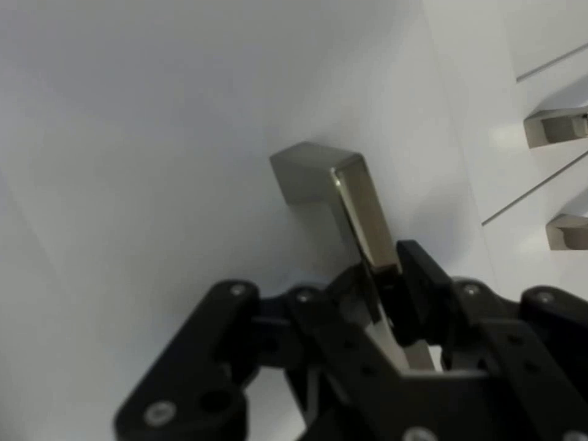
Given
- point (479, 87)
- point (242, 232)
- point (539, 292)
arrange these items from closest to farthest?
point (539, 292) < point (242, 232) < point (479, 87)

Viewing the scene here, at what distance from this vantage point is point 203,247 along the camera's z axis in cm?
14.9

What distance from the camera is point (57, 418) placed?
14.2cm

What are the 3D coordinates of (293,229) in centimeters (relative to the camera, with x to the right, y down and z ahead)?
(0.0, 0.3, 15.8)

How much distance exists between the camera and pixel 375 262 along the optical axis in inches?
5.14

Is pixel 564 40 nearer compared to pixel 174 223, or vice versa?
pixel 174 223

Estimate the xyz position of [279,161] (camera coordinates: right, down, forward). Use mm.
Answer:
(-5, -19, 146)

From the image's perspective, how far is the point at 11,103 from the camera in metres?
0.12

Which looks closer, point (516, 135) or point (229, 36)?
point (229, 36)

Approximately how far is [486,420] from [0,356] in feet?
0.43

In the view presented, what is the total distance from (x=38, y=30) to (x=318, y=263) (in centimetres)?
11.1

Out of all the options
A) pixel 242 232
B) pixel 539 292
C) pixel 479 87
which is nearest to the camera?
pixel 539 292

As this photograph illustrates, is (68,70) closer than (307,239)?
Yes

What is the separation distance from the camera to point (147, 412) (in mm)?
84

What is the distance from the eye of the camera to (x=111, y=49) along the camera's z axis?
0.13 m

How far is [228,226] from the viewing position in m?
0.15

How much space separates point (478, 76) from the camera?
0.22 metres

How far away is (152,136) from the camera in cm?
13.9

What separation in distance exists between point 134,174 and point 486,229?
0.17 m

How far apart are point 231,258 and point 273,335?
0.05 meters

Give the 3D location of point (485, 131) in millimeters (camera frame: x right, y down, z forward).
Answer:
(97, -45, 225)

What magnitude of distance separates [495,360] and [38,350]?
126mm

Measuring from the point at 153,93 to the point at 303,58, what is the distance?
0.05 metres
